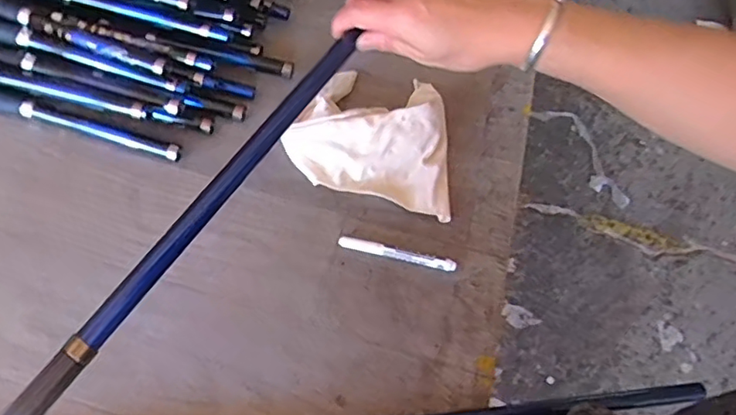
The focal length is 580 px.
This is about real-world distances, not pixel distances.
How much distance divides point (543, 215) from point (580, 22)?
1207 millimetres

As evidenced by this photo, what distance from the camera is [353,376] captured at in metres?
0.55

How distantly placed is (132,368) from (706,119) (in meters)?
0.50

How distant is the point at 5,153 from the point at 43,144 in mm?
38

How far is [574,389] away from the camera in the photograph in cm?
137.5

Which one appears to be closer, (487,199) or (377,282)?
(377,282)

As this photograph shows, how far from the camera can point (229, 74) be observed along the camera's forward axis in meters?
0.67

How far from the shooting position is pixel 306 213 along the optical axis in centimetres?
62.3

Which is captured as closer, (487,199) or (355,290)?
(355,290)

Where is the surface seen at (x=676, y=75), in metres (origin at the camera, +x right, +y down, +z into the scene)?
(0.201, -0.087, 0.389)

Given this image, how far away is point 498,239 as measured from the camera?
2.088 ft

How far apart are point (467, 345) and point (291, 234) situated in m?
0.21

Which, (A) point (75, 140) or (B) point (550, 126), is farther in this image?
(B) point (550, 126)

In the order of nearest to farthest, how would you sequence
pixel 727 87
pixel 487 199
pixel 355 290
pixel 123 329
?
pixel 727 87 < pixel 123 329 < pixel 355 290 < pixel 487 199

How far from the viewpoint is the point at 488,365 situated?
572 mm

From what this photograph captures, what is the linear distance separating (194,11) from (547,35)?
396 mm

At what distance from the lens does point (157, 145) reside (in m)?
0.62

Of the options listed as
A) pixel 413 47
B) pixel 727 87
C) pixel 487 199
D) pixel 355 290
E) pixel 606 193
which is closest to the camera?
pixel 727 87

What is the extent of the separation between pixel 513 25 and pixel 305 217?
0.990ft

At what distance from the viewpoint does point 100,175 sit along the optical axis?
1.993ft

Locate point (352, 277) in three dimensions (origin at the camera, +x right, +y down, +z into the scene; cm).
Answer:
(-1.6, 7.1, 59.3)

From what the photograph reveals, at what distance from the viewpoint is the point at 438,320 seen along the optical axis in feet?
1.92

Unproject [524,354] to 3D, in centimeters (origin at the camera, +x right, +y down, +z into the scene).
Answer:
(36.3, 34.1, 139.4)
